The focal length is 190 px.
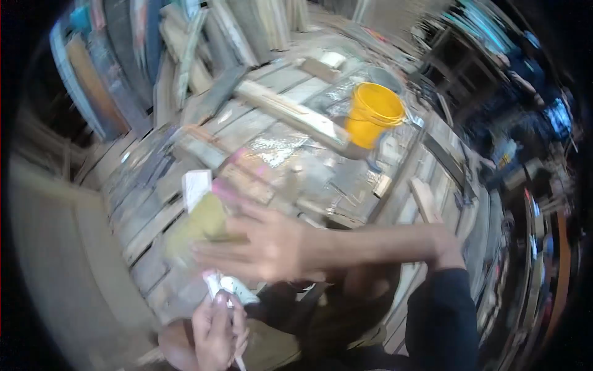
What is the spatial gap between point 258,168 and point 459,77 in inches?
82.42

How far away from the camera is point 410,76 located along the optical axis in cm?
131.4

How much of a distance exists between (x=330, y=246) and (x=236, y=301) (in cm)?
13.5

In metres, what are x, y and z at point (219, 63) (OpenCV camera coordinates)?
(-0.467, -0.689, 0.854)

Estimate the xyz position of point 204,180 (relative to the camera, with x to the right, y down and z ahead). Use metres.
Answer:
(-0.117, -0.004, 0.209)

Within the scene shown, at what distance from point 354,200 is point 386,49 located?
1.756m

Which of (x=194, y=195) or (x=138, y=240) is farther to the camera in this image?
(x=138, y=240)

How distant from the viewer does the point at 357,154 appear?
91.1 centimetres

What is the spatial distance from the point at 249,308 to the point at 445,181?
1.142m

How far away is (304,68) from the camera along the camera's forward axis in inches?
43.83

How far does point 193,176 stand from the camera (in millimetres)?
208

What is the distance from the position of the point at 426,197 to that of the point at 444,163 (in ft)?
1.145

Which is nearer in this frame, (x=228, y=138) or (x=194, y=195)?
(x=194, y=195)

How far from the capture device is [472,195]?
36.39 inches

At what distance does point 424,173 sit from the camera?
2.761 feet

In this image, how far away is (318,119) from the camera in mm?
919

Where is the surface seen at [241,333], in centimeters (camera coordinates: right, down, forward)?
(-7.3, 18.4, 17.2)

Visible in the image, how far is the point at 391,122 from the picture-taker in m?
0.780

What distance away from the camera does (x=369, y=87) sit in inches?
30.27

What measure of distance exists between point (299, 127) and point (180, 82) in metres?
0.701
